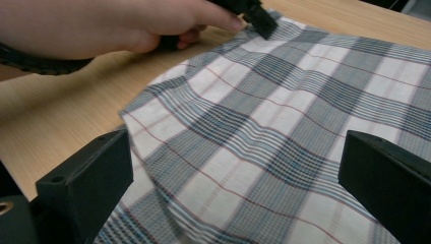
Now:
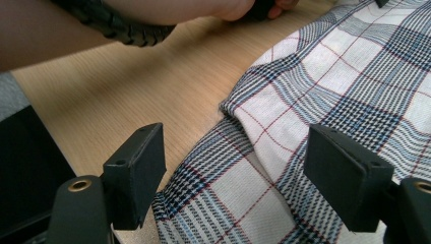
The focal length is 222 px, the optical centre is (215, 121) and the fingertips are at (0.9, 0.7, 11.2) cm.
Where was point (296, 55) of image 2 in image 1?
[183, 76]
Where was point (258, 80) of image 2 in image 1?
[147, 95]
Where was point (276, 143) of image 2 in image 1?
[153, 137]
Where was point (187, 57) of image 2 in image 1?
[109, 80]
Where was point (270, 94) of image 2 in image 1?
[156, 104]
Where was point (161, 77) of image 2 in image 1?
[85, 96]
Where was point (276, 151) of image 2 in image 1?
[151, 142]
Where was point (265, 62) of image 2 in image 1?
[156, 82]
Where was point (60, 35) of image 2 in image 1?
out of view
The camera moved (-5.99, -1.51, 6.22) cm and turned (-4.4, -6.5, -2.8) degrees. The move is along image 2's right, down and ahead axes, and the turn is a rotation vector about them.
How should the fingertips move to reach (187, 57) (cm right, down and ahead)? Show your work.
Match in image 1: (109, 80)
Lens distortion: small
With the camera's turn undone = (109, 80) rotated by (4.4, 6.5, 2.8) degrees = (139, 60)
Disparity in x = 139 − 187 = -48 px
Pixels from centre = 139 − 215 = -76 px
Depth = (focal length × move right − pixels from centre × move ahead) ÷ disparity = (222 × (-5.99) − (-76) × 6.22) ÷ (-48) = (-1329.78 − (-472.72)) ÷ (-48) = -857.06 ÷ (-48) = 17.9 cm
Right of the camera = (x − centre x) × depth ÷ focal length = (187 − 215) × 17.9 ÷ 222 = -2.3 cm
Down from the camera = (y − centre y) × depth ÷ focal length = (57 − 121) × 17.9 ÷ 222 = -5.2 cm
From the fingertips = (right, down, depth) − fingertips = (-2.3, -5.2, 17.9) − (0.9, 0.7, 11.2) = (-3.2, -5.9, 6.7) cm
Between the fingers? no
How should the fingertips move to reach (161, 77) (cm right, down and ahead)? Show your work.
Match in image 1: (85, 96)
Lens distortion: small
With the camera's turn undone = (85, 96) rotated by (4.4, 6.5, 2.8) degrees = (117, 75)
Disparity in x = 117 − 161 = -44 px
Pixels from centre = 117 − 215 = -98 px
Depth = (focal length × move right − pixels from centre × move ahead) ÷ disparity = (222 × (-5.99) − (-98) × 6.22) ÷ (-44) = (-1329.78 − (-609.56)) ÷ (-44) = -720.22 ÷ (-44) = 16.4 cm
Right of the camera = (x − centre x) × depth ÷ focal length = (161 − 215) × 16.4 ÷ 222 = -4.0 cm
Down from the camera = (y − centre y) × depth ÷ focal length = (77 − 121) × 16.4 ÷ 222 = -3.3 cm
From the fingertips = (right, down, depth) − fingertips = (-4.0, -3.3, 16.4) − (0.9, 0.7, 11.2) = (-4.9, -4.0, 5.2) cm
Between the fingers? no
